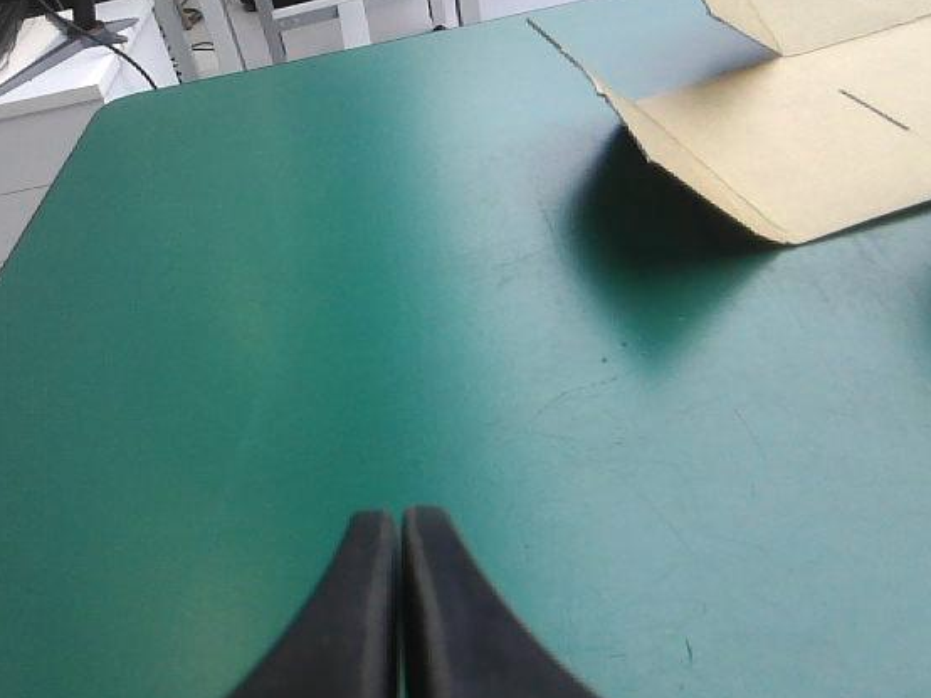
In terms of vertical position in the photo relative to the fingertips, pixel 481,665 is further down.
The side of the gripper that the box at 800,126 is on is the right.
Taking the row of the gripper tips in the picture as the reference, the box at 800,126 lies above it.
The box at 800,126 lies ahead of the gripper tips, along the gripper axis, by 38 cm.
